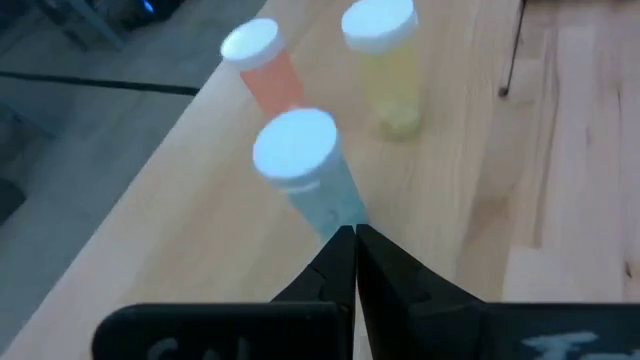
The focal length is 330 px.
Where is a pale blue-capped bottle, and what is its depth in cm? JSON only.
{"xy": [298, 158], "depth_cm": 8.9}
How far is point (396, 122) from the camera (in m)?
0.156
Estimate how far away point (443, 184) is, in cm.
14.0
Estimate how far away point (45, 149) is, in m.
1.985
